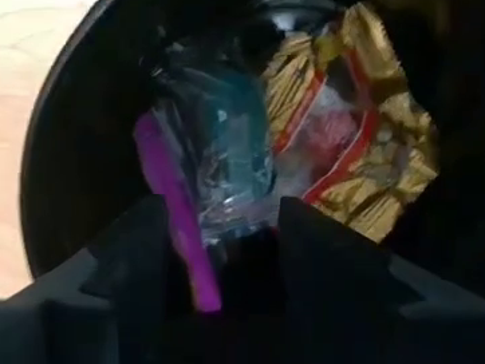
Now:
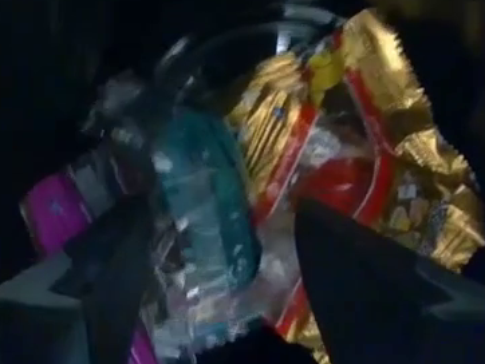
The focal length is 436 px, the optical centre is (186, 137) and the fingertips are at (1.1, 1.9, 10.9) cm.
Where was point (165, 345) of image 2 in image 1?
[206, 235]
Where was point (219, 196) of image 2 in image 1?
[250, 136]
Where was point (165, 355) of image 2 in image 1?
[206, 241]
